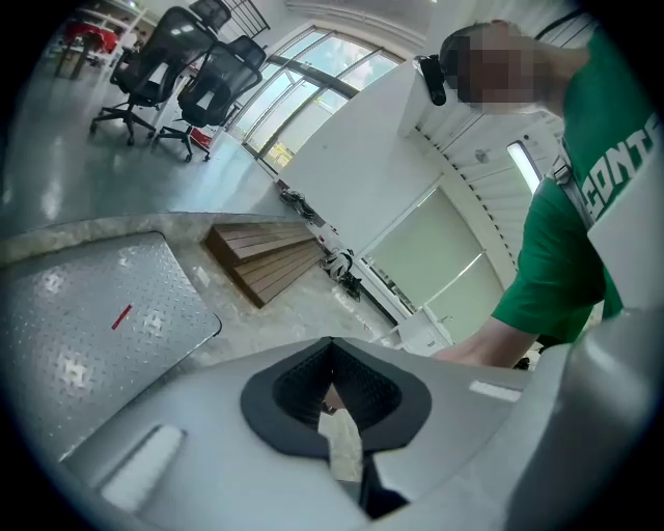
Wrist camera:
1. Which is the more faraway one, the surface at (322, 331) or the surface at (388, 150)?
The surface at (388, 150)
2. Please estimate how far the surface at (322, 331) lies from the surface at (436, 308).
3.0 m
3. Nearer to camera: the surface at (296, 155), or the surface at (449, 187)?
The surface at (449, 187)
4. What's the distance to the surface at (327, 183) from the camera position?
2.8 m
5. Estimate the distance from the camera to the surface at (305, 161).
2.8 m
